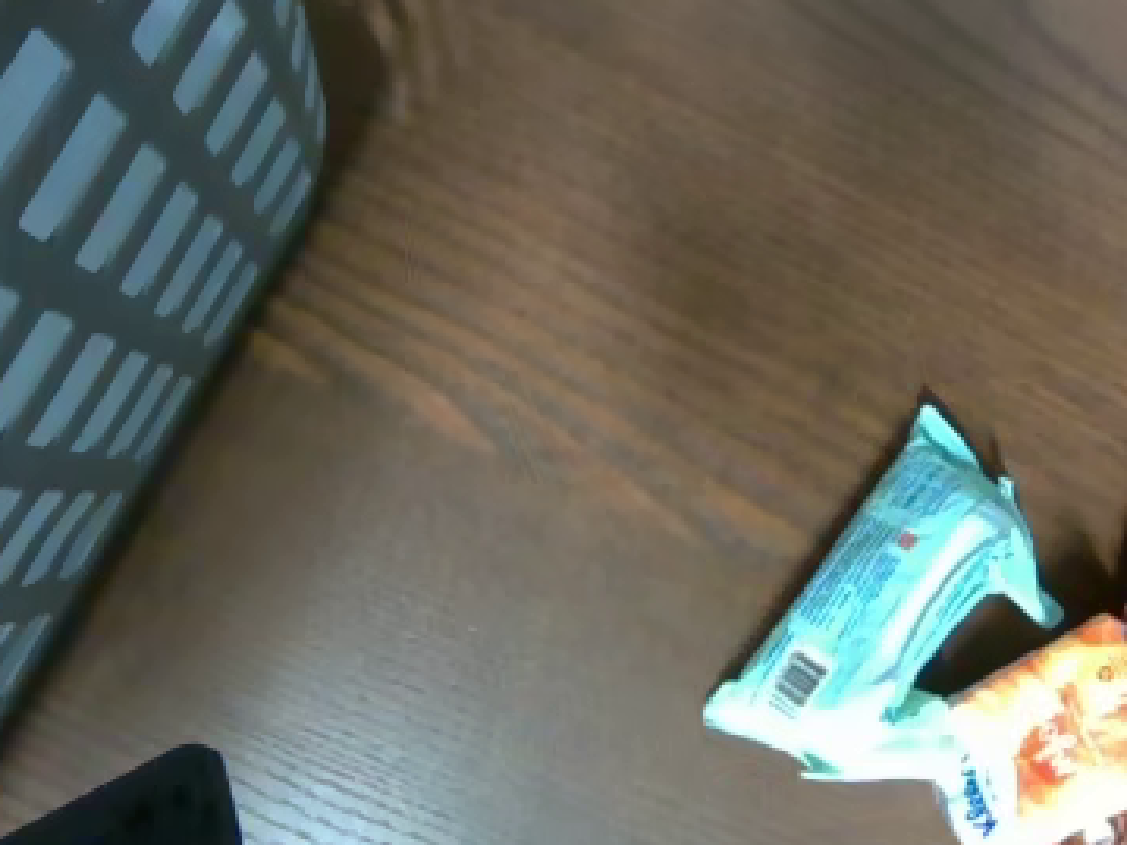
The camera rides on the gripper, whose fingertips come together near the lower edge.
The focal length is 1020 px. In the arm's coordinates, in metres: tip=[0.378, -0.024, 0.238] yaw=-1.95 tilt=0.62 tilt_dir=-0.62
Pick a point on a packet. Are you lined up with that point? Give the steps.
Packet: pixel (933, 551)
Spot straight below the gripper: (584, 655)
Offset right in the picture ~ 0.104 m
Offset up in the picture ~ 0.034 m
Picture right, in the arm's axes = (cos(yaw), sin(yaw)) = (cos(-1.95), sin(-1.95)) = (-0.370, -0.929)
Picture up, in the arm's axes = (-sin(yaw), cos(yaw)) = (0.929, -0.370)
Move = offset right * picture right + offset up * picture up = 0.104 * (-0.370, -0.929) + 0.034 * (0.929, -0.370) = (-0.007, -0.109) m
Target = tip + move = (0.378, -0.024) + (-0.007, -0.109) = (0.371, -0.133) m
Distance to move = sqrt((-0.007)**2 + (-0.109)**2) = 0.109 m
Lined up (within 0.02 m)? 0.109 >= 0.02, so no
